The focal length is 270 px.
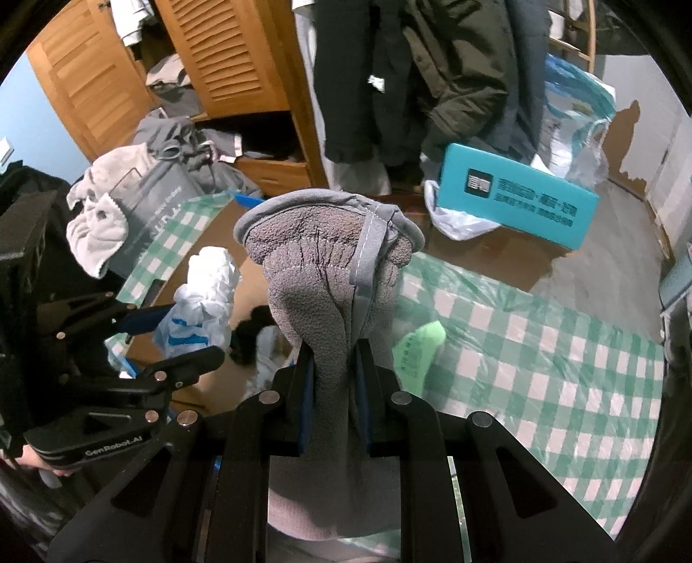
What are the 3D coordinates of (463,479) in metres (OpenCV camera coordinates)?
(0.036, 0.056, 0.053)

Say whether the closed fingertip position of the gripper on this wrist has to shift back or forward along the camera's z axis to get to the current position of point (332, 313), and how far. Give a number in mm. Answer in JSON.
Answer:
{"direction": "back", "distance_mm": 24}

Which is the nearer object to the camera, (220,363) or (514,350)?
(220,363)

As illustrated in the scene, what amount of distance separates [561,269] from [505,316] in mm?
678

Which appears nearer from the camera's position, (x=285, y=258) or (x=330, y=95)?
(x=285, y=258)

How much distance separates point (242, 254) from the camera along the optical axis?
0.448 meters

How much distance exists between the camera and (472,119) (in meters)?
0.360

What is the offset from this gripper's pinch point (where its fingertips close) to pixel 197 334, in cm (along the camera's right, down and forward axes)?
(-8.7, -0.3, 1.9)

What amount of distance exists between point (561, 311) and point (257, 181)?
1050mm

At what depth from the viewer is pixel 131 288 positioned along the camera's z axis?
0.486 m

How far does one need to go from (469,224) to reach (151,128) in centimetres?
101.7

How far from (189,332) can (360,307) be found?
0.358 ft

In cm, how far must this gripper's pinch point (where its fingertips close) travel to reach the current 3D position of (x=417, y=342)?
21.8

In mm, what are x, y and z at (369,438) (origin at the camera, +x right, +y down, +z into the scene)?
(9, 44, 64)

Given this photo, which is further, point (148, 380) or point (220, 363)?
point (220, 363)

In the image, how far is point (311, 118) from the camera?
2.318 ft

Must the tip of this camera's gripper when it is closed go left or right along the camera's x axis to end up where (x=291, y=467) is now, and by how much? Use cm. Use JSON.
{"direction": "left", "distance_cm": 2.1}

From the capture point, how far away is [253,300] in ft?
1.350

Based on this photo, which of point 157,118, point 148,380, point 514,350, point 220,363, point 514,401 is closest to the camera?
point 148,380

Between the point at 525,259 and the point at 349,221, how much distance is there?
617 millimetres

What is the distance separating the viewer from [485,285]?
0.336 meters

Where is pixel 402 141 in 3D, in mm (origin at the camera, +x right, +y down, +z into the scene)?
(145, -299, 511)

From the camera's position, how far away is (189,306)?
14.7 cm

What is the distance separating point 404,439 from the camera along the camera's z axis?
63 mm

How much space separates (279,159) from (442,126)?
31.61 inches

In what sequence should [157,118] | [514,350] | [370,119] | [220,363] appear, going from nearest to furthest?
[220,363]
[514,350]
[370,119]
[157,118]

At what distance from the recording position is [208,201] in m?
0.597
